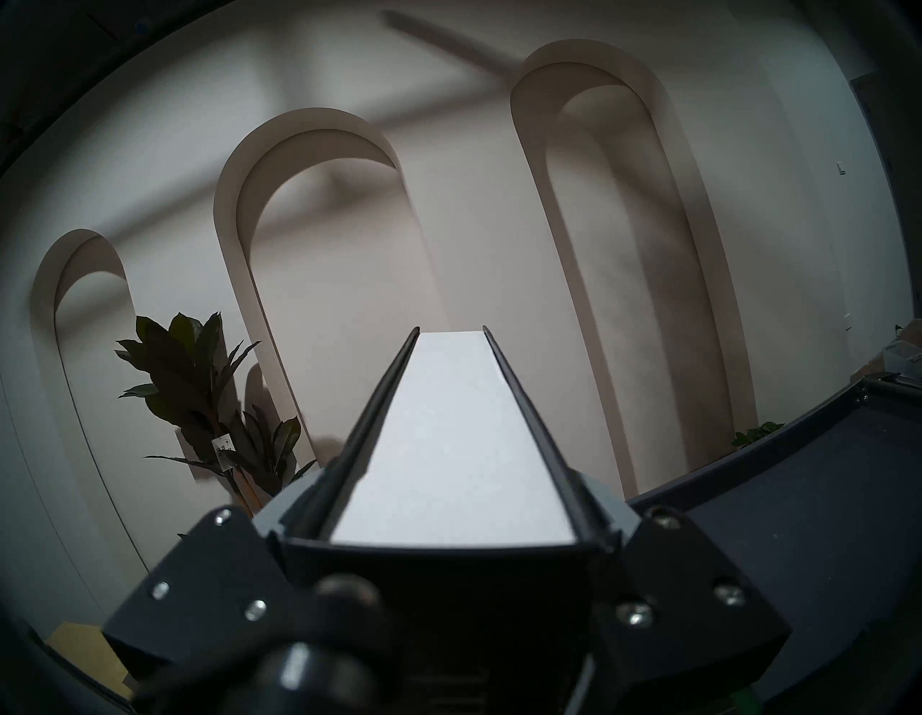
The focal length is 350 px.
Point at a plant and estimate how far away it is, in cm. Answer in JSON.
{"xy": [260, 453], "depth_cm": 133.4}
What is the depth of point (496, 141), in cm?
134.6
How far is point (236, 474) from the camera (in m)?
1.28
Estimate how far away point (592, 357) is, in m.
1.64
